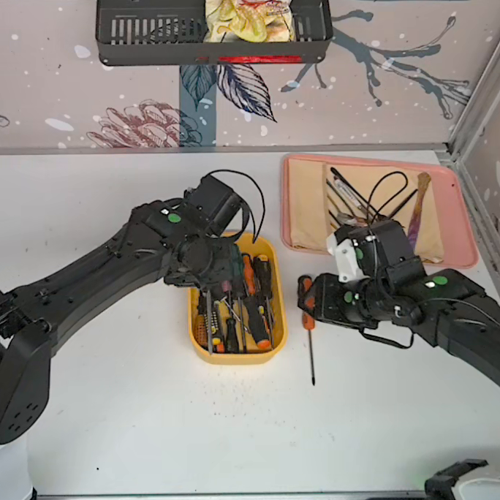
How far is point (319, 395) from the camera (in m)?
0.88
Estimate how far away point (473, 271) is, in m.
1.03
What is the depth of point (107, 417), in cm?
85.3
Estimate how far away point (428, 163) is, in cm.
122.4
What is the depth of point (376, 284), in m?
0.70
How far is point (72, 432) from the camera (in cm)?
84.6
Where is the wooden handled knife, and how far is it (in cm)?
(425, 177), 116.7 cm
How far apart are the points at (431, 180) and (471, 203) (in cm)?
10.7
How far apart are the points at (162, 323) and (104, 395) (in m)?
0.16
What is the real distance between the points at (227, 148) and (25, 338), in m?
0.88
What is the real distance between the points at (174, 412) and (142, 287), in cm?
35.6
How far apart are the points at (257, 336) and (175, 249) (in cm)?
36.1
